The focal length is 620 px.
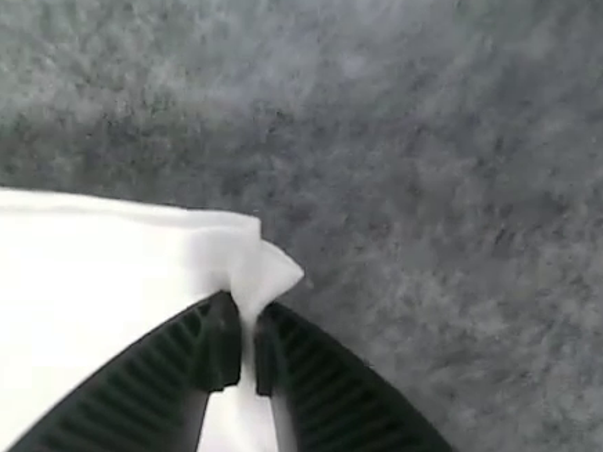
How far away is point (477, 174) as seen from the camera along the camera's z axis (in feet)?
0.522

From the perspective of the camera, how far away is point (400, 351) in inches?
6.73

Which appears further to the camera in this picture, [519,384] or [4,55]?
[519,384]

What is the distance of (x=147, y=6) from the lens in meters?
0.143

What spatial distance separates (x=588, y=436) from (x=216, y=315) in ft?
0.402

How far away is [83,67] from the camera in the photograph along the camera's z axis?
0.146 metres

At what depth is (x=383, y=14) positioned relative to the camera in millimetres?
147

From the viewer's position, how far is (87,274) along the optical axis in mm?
148

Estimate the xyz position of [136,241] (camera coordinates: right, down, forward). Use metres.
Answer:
(-0.039, 0.004, 0.146)

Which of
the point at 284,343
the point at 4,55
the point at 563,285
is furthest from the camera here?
the point at 563,285

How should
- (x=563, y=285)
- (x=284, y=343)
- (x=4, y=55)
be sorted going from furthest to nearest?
(x=563, y=285), (x=4, y=55), (x=284, y=343)

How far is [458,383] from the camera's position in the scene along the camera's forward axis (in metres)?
0.174

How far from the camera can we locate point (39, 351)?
0.152 metres

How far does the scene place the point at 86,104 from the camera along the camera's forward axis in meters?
0.148

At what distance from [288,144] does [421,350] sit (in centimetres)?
6.7

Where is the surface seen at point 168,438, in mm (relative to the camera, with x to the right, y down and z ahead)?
(-19, 31, 91)

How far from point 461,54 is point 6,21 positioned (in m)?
0.107

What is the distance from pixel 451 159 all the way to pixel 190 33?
0.071 metres

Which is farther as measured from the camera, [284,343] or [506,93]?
[506,93]

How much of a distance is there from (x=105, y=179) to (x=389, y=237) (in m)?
0.073

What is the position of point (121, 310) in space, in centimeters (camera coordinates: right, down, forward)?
(-4.4, 2.0, 15.0)

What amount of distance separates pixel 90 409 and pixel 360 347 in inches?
3.55
